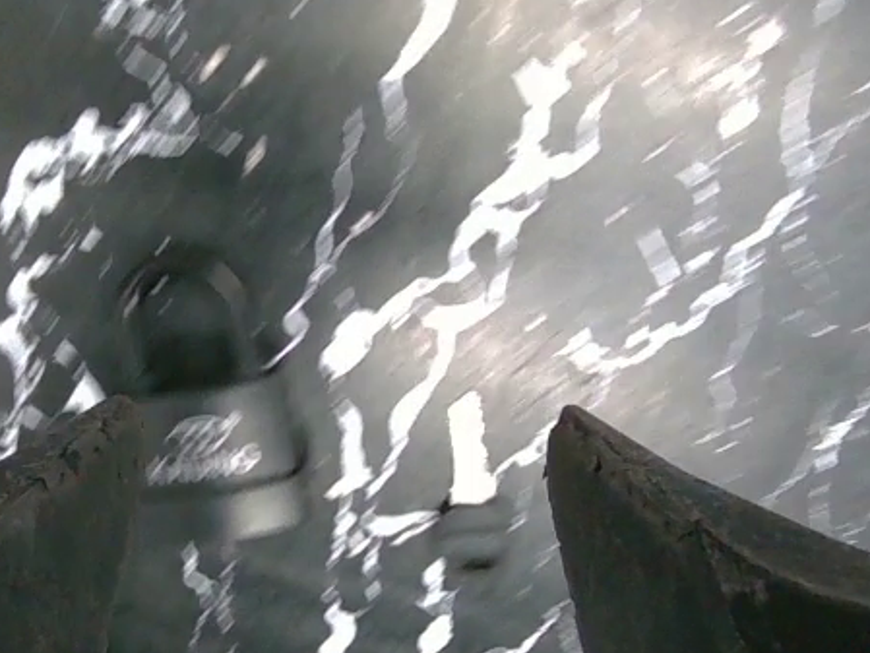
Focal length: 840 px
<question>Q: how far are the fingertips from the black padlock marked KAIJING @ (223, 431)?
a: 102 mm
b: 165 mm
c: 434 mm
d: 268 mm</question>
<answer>a: 102 mm</answer>
